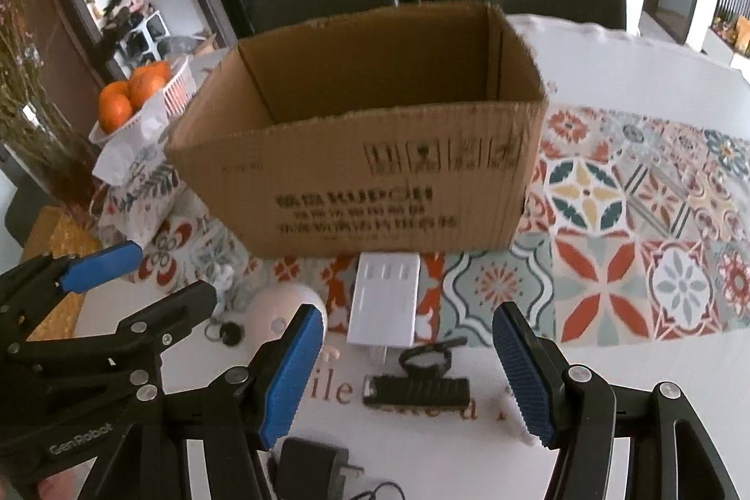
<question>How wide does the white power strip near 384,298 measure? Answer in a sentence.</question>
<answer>The real-world width of the white power strip near 384,298 is close to 4.9 cm.</answer>
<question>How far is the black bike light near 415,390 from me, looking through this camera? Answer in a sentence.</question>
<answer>From the viewpoint of this photo, the black bike light near 415,390 is 19.4 cm away.</answer>
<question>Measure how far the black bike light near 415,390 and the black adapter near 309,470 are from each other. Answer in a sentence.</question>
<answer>The segment joining the black bike light near 415,390 and the black adapter near 309,470 has a length of 9.4 cm.</answer>
